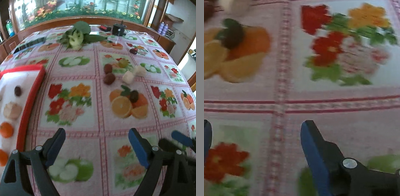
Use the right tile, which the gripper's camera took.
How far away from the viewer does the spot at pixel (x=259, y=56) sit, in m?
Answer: Roughly 0.172 m.
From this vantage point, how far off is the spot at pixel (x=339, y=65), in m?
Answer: I'd say 0.161 m.
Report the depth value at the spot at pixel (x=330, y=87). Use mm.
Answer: The spot at pixel (x=330, y=87) sits about 154 mm away.
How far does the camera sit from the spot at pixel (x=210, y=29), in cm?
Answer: It's 19.3 cm away.
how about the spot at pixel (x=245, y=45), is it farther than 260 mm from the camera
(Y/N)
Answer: N
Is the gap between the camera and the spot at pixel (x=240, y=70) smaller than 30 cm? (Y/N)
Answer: Y
